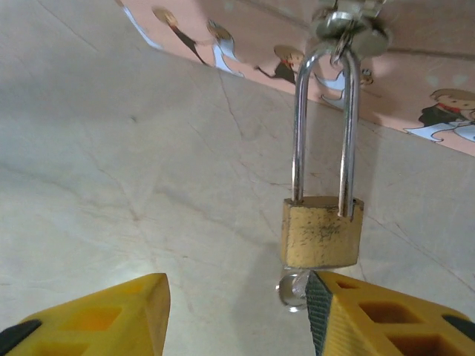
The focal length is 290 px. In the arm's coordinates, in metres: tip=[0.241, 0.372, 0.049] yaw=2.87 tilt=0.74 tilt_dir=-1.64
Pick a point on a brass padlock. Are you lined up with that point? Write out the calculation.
Brass padlock: pixel (320, 225)
Spot straight below the gripper: (253, 280)
Gap right in the picture ≈ 0.029 m
Gap up in the picture ≈ 0.020 m
Picture right, in the arm's axes = (cos(yaw), sin(yaw)) = (cos(2.87), sin(2.87)) = (-0.963, 0.268)
Picture up, in the arm's axes = (-sin(yaw), cos(yaw)) = (-0.268, -0.963)
Move = gap right × picture right + gap up × picture up = 0.029 × (-0.963, 0.268) + 0.020 × (-0.268, -0.963) = (-0.033, -0.011) m
Goal = tip + move = (0.241, 0.372) + (-0.033, -0.011) = (0.208, 0.361) m
Distance to move = √((-0.033)² + (-0.011)²) = 0.035 m
Lined up (within 0.02 m)? 0.035 ≥ 0.02, so no
